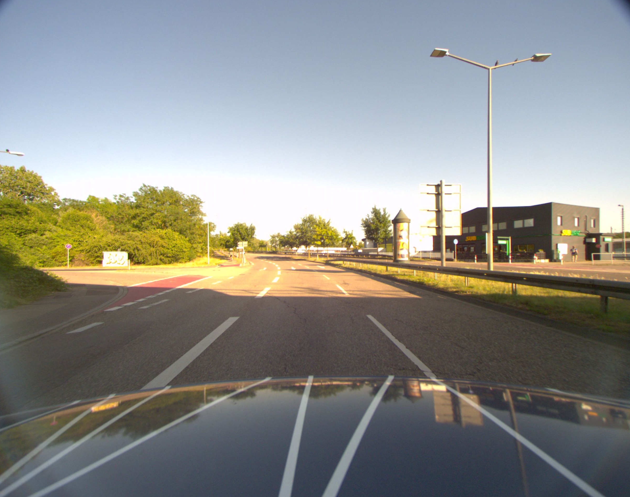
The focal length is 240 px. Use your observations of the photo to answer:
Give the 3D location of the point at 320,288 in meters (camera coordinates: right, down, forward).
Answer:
(0.23, 1.96, 11.34)

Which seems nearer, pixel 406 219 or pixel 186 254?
pixel 406 219

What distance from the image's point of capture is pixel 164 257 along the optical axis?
35754 millimetres

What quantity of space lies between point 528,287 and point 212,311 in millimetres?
8502

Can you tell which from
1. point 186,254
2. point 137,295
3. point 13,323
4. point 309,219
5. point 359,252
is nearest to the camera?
point 13,323

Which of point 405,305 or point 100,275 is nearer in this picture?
point 405,305

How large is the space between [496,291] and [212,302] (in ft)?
33.0

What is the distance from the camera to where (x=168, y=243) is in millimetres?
36574

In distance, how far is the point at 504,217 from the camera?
34625 millimetres

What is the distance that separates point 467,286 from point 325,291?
211 inches

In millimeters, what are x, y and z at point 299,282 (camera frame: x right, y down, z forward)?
(-957, 2087, 14443)

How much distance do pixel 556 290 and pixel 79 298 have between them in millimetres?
15386

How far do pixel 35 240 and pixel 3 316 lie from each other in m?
37.2

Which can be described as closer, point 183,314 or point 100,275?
point 183,314

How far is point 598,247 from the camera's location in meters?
31.3

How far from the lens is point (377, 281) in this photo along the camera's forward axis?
13.2m

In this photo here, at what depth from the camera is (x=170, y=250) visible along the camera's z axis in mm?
35929

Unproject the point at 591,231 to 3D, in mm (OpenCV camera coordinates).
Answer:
(37700, -2232, 33189)

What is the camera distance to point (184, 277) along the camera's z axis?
59.5ft

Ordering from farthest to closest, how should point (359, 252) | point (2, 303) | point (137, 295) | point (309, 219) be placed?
point (359, 252) > point (309, 219) > point (137, 295) > point (2, 303)

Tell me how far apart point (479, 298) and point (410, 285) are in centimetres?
368

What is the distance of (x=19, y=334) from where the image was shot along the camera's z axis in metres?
5.15

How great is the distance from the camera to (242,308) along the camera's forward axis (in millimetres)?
7545
